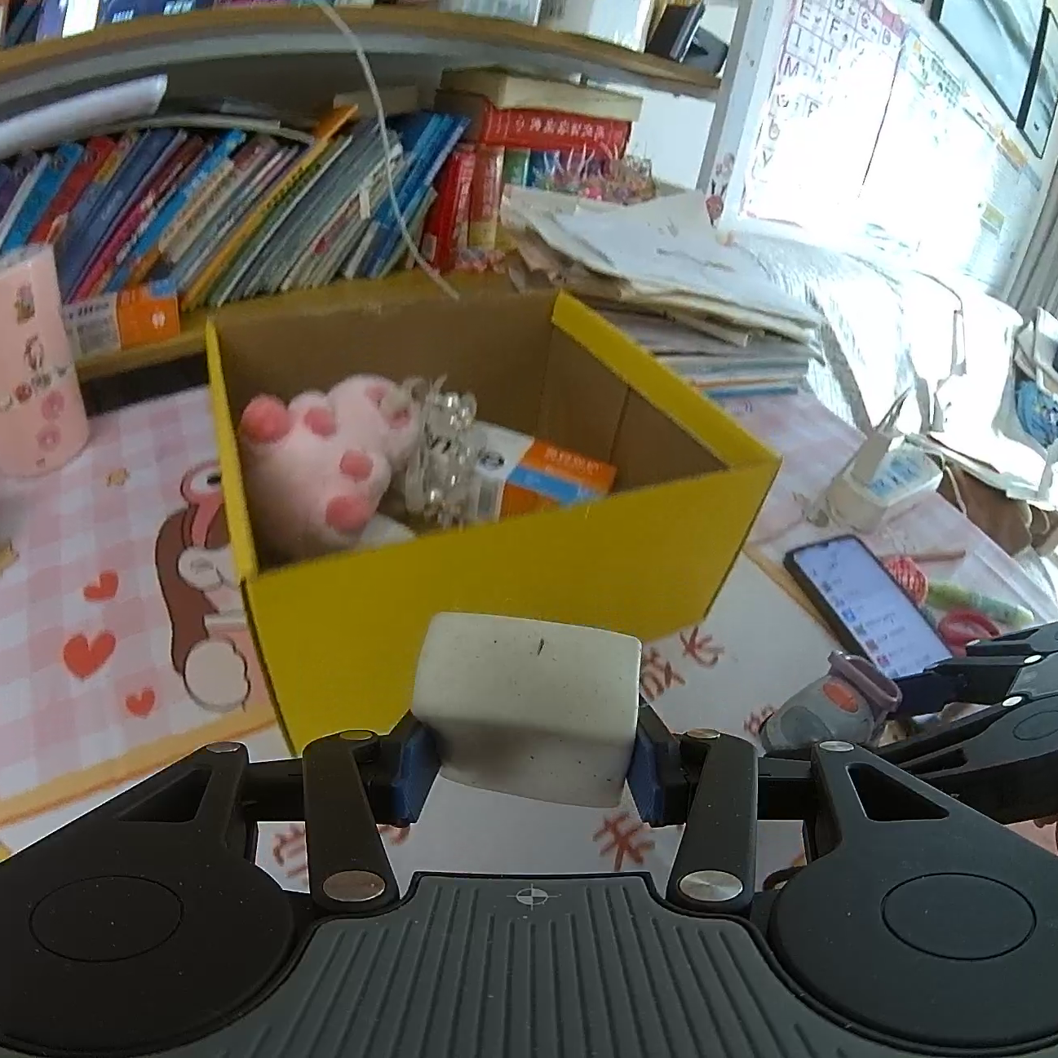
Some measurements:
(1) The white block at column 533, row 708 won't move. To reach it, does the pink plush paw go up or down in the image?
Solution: down
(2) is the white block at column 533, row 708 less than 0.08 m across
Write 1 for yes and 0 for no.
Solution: 1
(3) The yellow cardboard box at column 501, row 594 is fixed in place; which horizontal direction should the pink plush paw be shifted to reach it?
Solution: right
